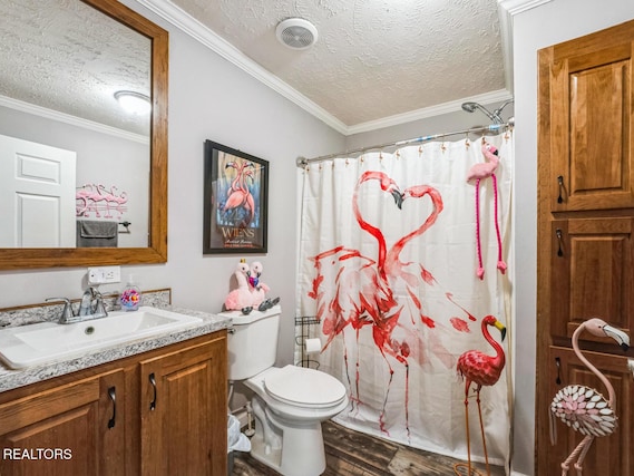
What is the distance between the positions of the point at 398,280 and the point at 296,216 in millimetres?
945

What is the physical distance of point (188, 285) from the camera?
165cm

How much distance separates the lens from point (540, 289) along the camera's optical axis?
50.7 inches

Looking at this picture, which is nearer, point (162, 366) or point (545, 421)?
point (162, 366)

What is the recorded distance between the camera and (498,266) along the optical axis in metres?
1.54

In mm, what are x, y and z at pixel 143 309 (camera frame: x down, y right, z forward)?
(317, -770, 1378)

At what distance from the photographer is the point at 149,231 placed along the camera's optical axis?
147 centimetres

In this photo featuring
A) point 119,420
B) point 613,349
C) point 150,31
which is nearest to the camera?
point 119,420

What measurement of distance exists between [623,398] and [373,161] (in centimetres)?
163

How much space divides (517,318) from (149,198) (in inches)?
71.5

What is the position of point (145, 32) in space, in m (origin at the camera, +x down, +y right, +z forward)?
(-0.97, -0.80, 1.46)

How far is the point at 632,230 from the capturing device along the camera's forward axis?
109 cm

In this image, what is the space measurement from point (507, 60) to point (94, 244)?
2.36 meters

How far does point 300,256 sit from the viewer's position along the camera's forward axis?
2.38 metres

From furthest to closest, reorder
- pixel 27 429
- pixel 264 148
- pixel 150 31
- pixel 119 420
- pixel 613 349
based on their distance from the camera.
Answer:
pixel 264 148 > pixel 150 31 > pixel 613 349 > pixel 119 420 > pixel 27 429

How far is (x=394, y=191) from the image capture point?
1.91 metres

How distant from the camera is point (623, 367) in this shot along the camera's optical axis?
1.11 metres

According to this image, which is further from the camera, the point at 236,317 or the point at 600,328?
the point at 236,317

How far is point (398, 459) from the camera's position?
1.66m

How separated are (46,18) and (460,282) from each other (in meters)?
2.20

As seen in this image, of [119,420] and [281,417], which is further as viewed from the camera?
[281,417]

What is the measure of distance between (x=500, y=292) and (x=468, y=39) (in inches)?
55.5

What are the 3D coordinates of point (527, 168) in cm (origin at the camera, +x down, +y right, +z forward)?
(-31, 96, 134)
